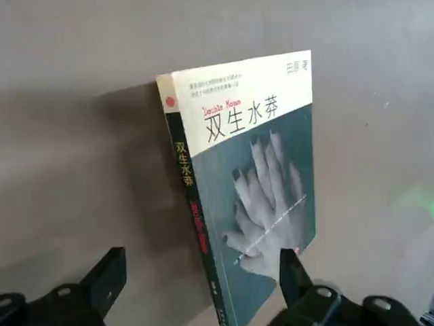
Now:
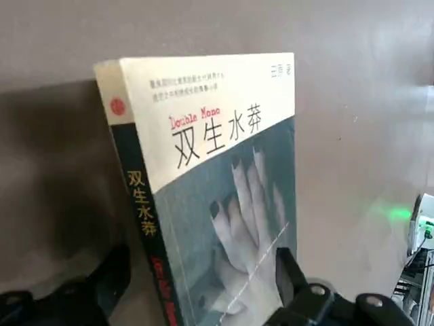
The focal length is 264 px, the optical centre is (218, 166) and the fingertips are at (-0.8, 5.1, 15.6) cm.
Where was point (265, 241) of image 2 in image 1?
[281, 207]
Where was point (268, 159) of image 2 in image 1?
[284, 140]
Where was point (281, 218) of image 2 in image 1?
[298, 190]
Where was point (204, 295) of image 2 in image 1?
[227, 235]
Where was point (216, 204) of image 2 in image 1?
[237, 171]
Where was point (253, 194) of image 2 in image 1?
[270, 166]
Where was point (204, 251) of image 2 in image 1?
[227, 203]
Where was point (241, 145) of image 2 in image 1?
[259, 127]
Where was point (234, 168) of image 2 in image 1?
[252, 145]
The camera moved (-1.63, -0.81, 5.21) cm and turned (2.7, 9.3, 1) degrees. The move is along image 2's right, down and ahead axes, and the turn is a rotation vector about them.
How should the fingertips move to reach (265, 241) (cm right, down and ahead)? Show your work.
In image 1: (281, 207)
Lens distortion: small
Without the rotation = (281, 207) rotated by (-2.7, -9.3, -1) degrees = (238, 218)
Parallax in x = 238 - 265 = -27 px
Pixels from centre = 238 - 218 = 20 px
Depth = (focal length × move right - pixels from centre × move ahead) / parallax = (264 × (-1.63) - 20 × 5.21) / (-27) = (-430.32 - 104.2) / (-27) = -534.52 / (-27) = 19.8 cm
Right of the camera = (x - centre x) × depth / focal length = (265 - 218) × 19.8 / 264 = 3.5 cm
Down from the camera = (y - centre y) × depth / focal length = (241 - 166) × 19.8 / 264 = 5.6 cm
From the fingertips = (right, down, depth) - fingertips = (3.5, 5.6, 19.8) - (-0.8, 5.1, 15.6) = (4.3, 0.5, 4.2) cm
Between the fingers? no
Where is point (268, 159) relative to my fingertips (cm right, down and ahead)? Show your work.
In image 1: (284, 140)
Lens distortion: small
Without the rotation = (284, 140) rotated by (-2.7, -9.3, -1) degrees = (239, 152)
Parallax in x = 239 - 268 = -29 px
Pixels from centre = 239 - 218 = 21 px
Depth = (focal length × move right - pixels from centre × move ahead) / parallax = (264 × (-1.63) - 21 × 5.21) / (-29) = (-430.32 - 109.41) / (-29) = -539.73 / (-29) = 18.6 cm
Right of the camera = (x - centre x) × depth / focal length = (268 - 218) × 18.6 / 264 = 3.5 cm
Down from the camera = (y - centre y) × depth / focal length = (159 - 166) × 18.6 / 264 = -0.5 cm
From the fingertips = (right, down, depth) - fingertips = (3.5, -0.5, 18.6) - (-0.8, 5.1, 15.6) = (4.3, -5.6, 3.0) cm
Between the fingers? no
